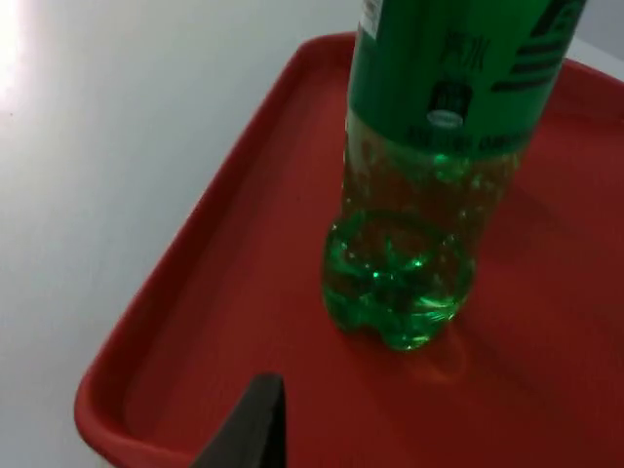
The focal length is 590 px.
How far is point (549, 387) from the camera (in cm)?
23.3
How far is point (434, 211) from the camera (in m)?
0.20
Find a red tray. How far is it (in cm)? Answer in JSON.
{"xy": [519, 387], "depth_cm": 23.2}
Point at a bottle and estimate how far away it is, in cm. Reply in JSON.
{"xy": [453, 77], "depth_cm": 15.8}
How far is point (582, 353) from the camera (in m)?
0.25
